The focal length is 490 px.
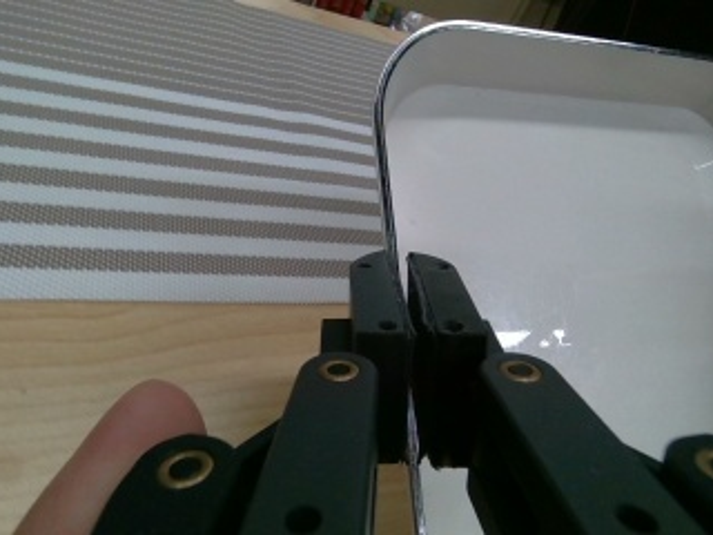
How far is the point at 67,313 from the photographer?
0.563ft

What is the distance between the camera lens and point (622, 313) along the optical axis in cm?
16.1

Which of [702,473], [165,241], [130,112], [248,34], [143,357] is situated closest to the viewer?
[702,473]

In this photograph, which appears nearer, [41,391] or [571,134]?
[41,391]

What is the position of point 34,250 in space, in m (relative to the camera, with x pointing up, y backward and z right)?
(0.006, -0.182, -0.122)

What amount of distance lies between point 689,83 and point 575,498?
0.190 metres

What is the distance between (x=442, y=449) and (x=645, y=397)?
0.328 feet

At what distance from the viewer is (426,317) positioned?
0.273ft

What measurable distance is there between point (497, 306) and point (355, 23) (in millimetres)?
391

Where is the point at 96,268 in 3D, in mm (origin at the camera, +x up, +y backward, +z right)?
(0, -187, -101)

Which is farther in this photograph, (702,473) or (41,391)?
(41,391)

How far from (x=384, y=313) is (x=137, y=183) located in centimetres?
18.2

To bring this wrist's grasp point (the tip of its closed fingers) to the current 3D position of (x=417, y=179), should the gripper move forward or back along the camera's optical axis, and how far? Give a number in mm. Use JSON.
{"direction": "forward", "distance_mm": 43}

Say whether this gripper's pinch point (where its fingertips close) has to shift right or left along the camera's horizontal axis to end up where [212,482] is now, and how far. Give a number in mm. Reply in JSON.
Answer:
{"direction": "left", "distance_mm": 26}

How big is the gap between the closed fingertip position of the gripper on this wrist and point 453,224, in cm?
5.1

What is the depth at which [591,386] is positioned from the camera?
0.473 feet

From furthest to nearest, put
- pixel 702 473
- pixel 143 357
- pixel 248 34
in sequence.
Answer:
pixel 248 34 > pixel 143 357 > pixel 702 473

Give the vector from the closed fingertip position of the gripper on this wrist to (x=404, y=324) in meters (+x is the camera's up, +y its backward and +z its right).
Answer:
(-0.002, 0.033, -0.002)

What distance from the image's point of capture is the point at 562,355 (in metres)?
0.147

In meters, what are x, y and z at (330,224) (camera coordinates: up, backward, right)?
(0.023, -0.254, -0.013)

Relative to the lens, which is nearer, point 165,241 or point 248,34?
point 165,241

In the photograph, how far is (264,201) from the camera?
248mm

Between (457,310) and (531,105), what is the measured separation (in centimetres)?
12.7

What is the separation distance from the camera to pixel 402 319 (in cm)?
8.1

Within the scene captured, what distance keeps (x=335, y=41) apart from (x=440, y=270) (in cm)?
36.8

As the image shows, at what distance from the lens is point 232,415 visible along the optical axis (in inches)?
6.67

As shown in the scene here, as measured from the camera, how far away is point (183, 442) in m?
0.060
